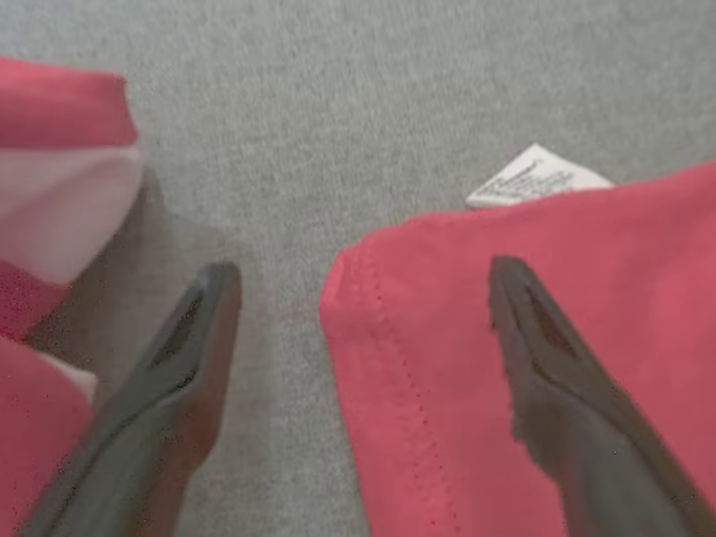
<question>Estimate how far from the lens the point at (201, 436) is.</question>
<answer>0.084 metres</answer>
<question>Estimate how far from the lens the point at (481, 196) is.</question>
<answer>0.157 metres</answer>
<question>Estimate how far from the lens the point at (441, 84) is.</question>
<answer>0.173 metres</answer>
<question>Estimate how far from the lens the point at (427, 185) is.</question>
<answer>0.161 metres</answer>
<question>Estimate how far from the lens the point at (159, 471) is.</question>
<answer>0.073 metres</answer>
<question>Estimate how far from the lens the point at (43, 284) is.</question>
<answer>0.127 metres</answer>
